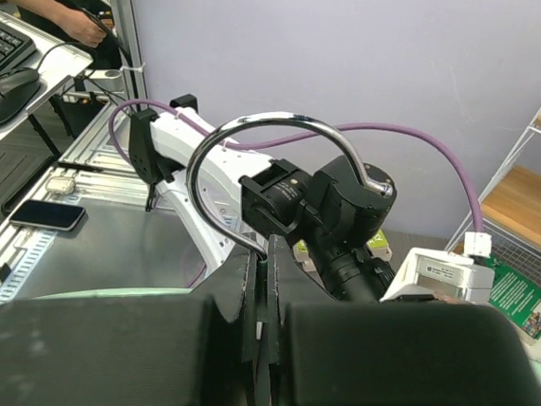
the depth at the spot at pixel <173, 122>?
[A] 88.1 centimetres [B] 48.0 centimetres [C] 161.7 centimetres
[B]
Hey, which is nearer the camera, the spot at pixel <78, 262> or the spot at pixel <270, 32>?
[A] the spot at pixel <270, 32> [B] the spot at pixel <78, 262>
[A]
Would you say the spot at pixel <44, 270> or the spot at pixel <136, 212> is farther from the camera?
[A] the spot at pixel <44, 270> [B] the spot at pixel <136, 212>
[B]
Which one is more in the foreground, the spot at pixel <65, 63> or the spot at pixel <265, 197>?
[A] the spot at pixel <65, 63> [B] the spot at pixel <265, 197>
[B]
